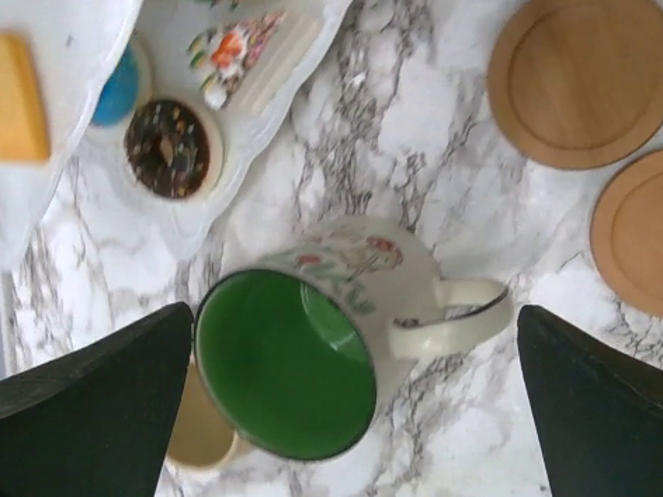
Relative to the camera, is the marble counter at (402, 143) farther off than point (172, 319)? Yes
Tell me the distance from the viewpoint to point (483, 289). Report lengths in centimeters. 29.2 centimeters
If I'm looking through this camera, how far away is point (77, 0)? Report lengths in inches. 9.2 inches
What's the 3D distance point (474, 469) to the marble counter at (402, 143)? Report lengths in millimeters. 219 millimeters
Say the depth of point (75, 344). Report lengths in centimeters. 51.7 centimeters
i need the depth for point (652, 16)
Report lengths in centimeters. 23.9 centimeters
